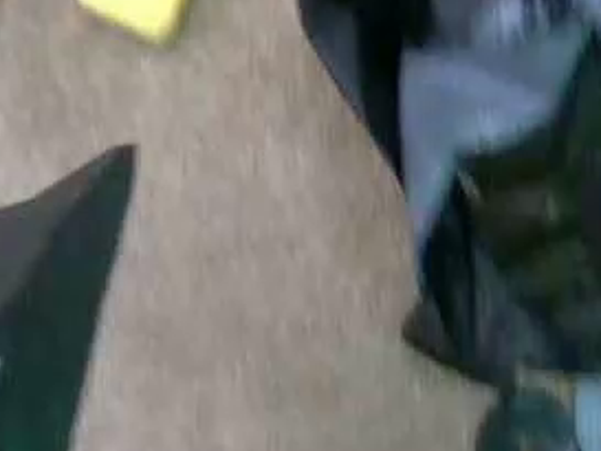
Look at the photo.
[request] From where this photo was taken, how far away is the spot at (x=205, y=278)? (Unit: cm)
[reply] about 41.8cm
[request] From where this photo was taken, how far away is the spot at (x=122, y=337)? (Unit: cm)
[reply] about 41.1cm
[request] From where this photo was taken, how far away is the spot at (x=452, y=381)? (Unit: cm)
[reply] about 40.3cm
[request] From where this photo was taken, how far away is the spot at (x=42, y=172)? (Unit: cm)
[reply] about 43.3cm
[request] From where this photo was taken, how far away is the spot at (x=245, y=313)? (Unit: cm)
[reply] about 41.3cm
[request] From where this photo was taken, how far away is the spot at (x=340, y=276)? (Unit: cm)
[reply] about 41.8cm
